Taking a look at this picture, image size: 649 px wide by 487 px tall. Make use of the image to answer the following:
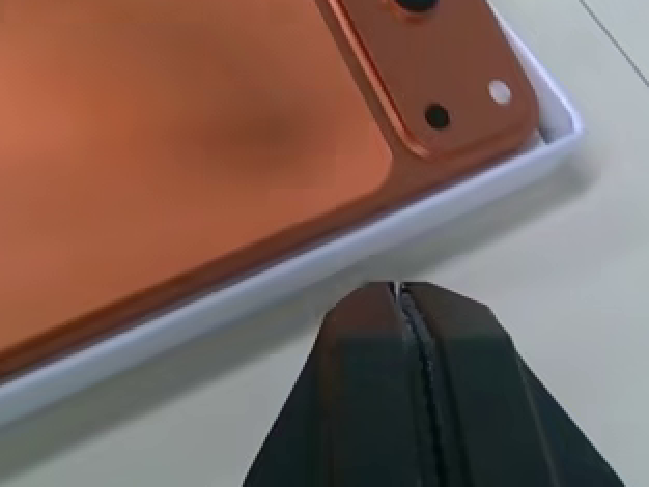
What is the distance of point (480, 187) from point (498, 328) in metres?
0.133

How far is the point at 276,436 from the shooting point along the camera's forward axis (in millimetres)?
74

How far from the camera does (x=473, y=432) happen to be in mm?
67

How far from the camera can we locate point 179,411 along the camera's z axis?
177mm

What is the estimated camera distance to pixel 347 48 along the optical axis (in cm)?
20.0

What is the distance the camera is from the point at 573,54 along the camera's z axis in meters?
0.265

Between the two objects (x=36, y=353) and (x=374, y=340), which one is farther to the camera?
(x=36, y=353)

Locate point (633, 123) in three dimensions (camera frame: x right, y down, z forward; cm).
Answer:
(9.8, -3.8, 25.8)

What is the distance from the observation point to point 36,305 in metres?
0.153

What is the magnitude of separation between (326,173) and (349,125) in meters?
0.015

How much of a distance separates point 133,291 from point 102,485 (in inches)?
1.65

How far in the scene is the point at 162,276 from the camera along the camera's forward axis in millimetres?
163

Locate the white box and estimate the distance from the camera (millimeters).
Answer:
(193, 328), 177 millimeters

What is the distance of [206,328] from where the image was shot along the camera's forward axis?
18.1cm

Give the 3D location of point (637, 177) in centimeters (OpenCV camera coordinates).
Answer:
(9.5, -2.0, 24.7)

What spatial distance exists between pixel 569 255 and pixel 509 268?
2.0 centimetres

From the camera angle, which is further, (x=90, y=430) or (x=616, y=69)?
(x=616, y=69)

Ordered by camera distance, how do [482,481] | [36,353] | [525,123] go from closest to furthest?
[482,481] → [36,353] → [525,123]
